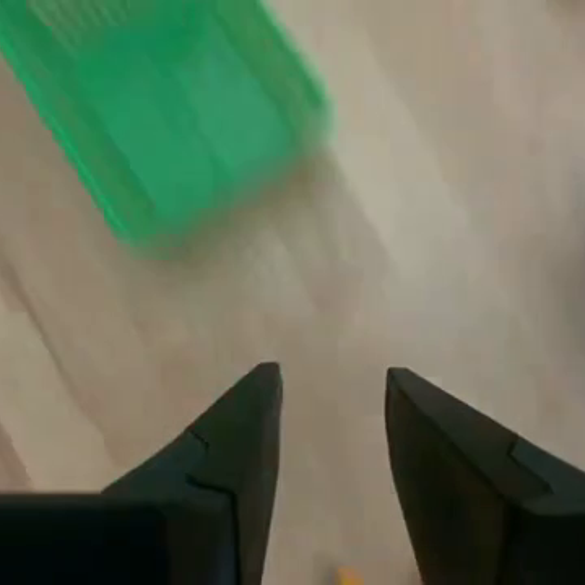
**What move in the plane normal to the approach direction makes the tool tip face the green basket @ x=179, y=98 head-on?**
Adjust 7.2 centimeters to the left and 5.6 centimeters up.

**How far is it, along the gripper's heading, from the fingertips to the green basket @ x=179, y=98?**
Around 21.6 centimeters to go.

